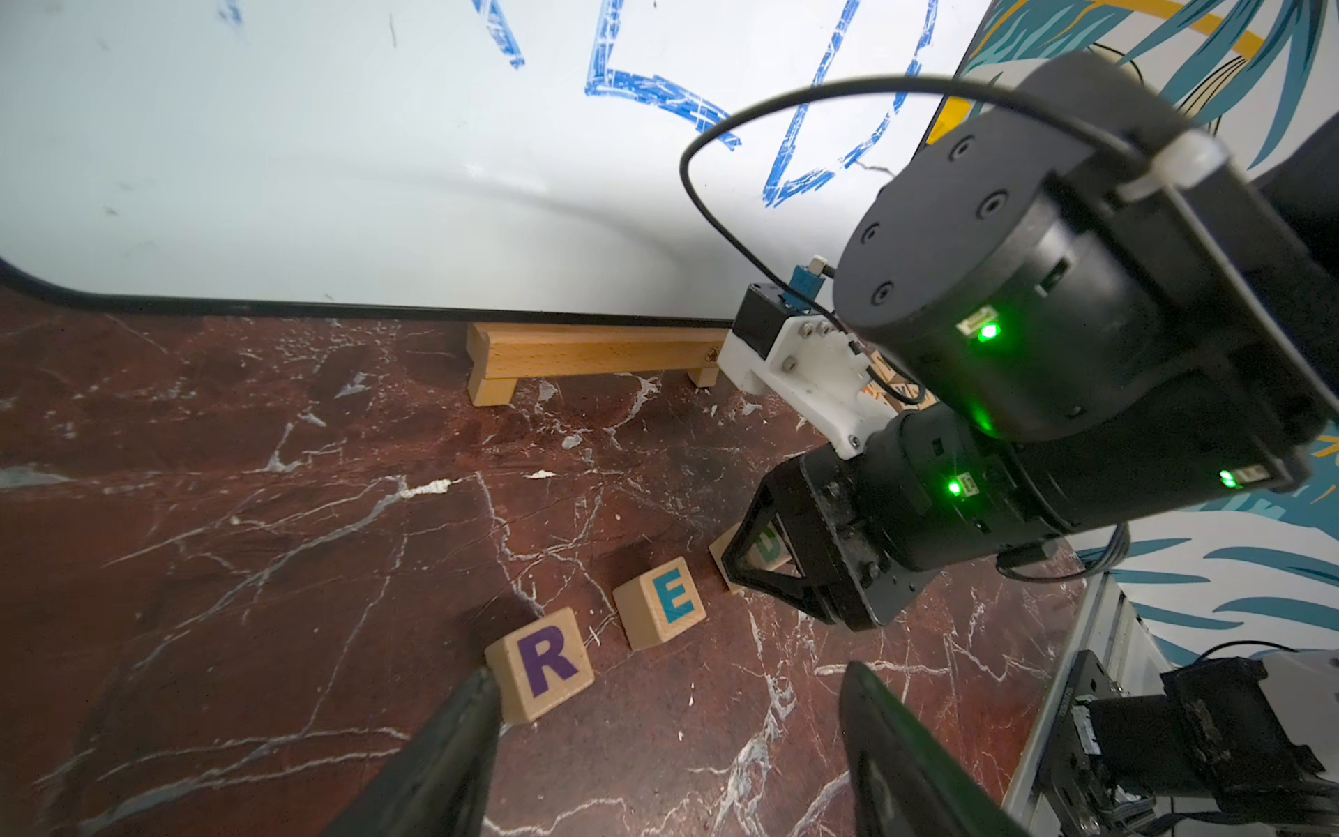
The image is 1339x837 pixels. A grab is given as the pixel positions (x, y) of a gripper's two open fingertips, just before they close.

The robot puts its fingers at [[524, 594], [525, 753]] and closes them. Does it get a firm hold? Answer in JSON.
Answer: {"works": true}

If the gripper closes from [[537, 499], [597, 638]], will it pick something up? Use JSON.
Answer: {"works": false, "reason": "misses"}

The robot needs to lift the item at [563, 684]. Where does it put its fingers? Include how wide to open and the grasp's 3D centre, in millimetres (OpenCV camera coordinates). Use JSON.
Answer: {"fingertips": [[500, 587], [568, 750]], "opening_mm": 67, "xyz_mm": [-57, 98, 197]}

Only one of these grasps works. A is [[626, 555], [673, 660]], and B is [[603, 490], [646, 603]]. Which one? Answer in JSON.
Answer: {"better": "A", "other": "finger_hits_object"}

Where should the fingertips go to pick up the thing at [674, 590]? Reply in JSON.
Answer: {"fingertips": [[631, 541], [666, 682]]}

